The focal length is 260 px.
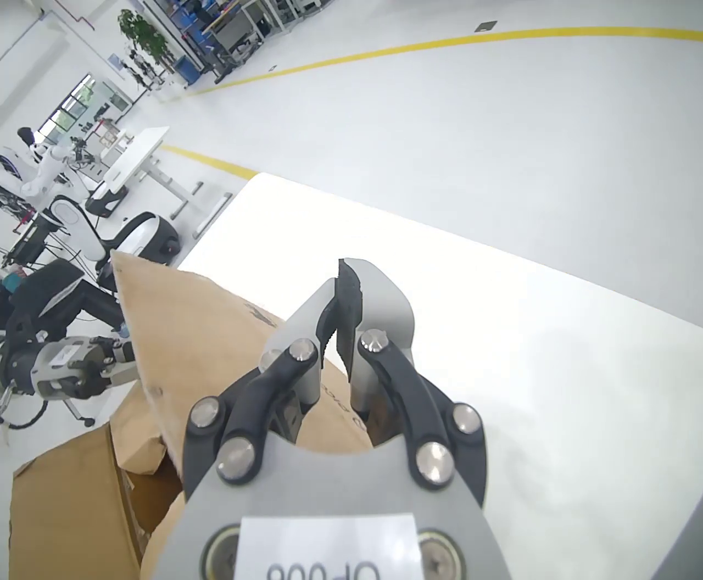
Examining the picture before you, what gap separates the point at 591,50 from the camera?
1092mm

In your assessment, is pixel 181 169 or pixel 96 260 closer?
pixel 96 260

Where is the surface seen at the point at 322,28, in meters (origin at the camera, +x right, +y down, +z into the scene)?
(-0.195, -3.104, 3.047)

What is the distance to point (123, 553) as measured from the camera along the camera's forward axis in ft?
0.72

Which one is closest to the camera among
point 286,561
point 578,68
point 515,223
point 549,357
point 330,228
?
point 286,561

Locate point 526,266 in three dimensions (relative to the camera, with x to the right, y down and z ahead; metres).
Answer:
(0.232, -0.020, 0.316)

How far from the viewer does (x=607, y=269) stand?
0.75 metres

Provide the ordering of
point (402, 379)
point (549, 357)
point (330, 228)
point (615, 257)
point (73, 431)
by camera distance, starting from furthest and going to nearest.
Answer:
point (73, 431) > point (615, 257) > point (330, 228) > point (549, 357) > point (402, 379)

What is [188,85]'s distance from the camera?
4.81m

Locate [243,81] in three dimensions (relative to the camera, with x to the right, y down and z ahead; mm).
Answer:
(-1329, -2800, 3555)

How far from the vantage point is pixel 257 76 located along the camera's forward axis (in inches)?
131.83

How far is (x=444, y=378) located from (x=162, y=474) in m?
0.36

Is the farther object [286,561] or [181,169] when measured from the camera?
[181,169]

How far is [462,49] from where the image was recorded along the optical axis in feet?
5.12

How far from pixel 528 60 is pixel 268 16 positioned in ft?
14.31

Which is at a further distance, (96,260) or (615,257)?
(96,260)

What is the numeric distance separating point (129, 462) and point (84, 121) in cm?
662.6

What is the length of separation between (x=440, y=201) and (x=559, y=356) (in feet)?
3.35

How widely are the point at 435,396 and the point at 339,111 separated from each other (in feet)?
7.46

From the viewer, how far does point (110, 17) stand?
3.96 m

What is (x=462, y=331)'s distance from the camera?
0.32 meters

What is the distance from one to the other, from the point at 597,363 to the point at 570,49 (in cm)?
180.3

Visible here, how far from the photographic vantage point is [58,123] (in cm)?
410.9
